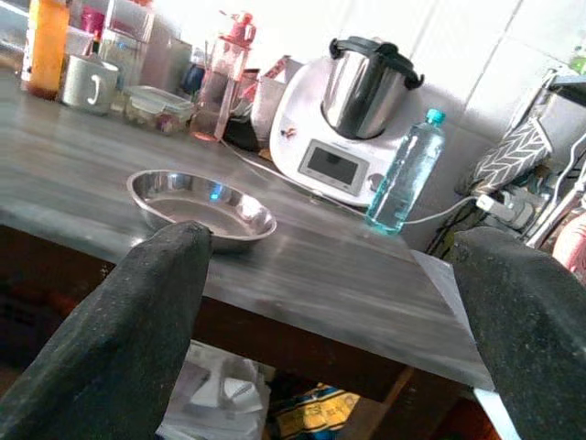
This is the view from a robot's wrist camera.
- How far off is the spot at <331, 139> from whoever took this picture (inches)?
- 29.6 in
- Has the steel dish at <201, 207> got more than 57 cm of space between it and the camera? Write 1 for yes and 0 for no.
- 0
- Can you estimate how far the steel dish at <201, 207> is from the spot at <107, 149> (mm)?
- 191 mm
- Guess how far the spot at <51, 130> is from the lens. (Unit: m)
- 0.500 m
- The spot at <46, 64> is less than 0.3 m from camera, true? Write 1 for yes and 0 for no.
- 0
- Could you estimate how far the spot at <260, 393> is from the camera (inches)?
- 32.3 in
